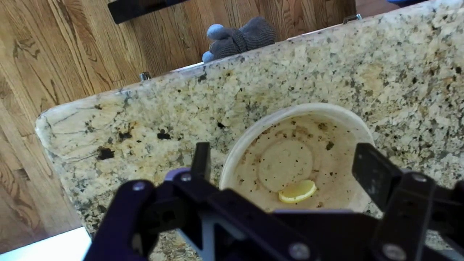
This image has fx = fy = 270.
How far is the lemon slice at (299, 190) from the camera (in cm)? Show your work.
Real span ≈ 5.5 cm
Edge pixels: (279, 198), (315, 185)
Apparent span = √((315 - 279)² + (198 - 185)²) = 38 px
Distance = focal length × real span / apparent span = 270 × 5.5 / 38 = 39.1 cm
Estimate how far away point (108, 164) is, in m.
0.36
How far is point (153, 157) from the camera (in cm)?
36.3
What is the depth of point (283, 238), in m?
0.07
